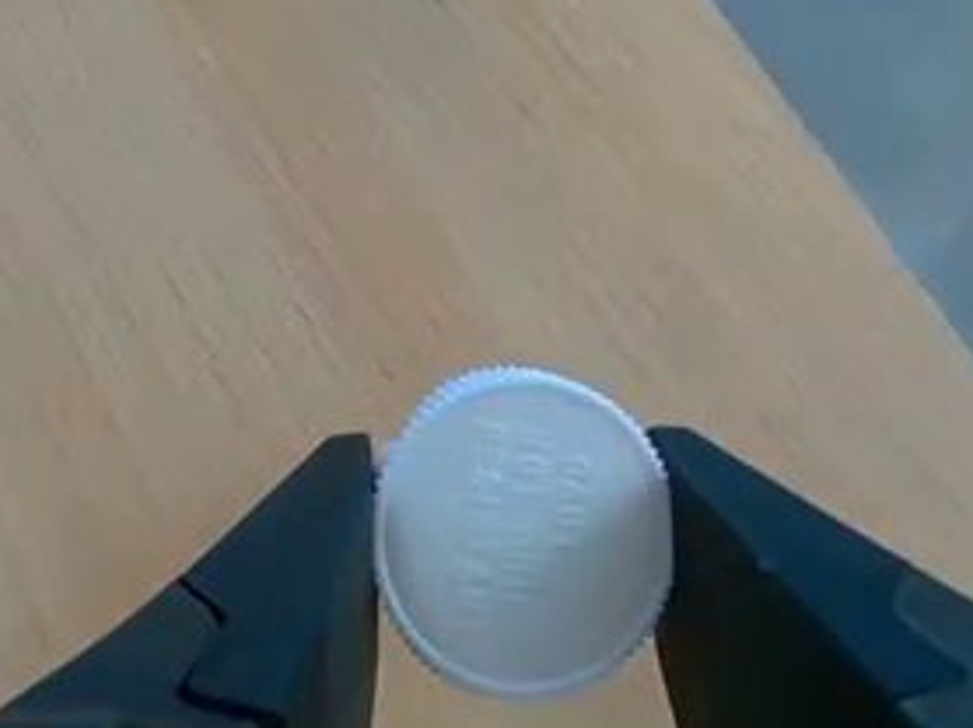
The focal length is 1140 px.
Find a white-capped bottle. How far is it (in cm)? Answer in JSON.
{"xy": [526, 533], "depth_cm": 9.4}
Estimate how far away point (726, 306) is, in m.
0.173
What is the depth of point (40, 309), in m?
0.158
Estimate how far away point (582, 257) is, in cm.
17.1
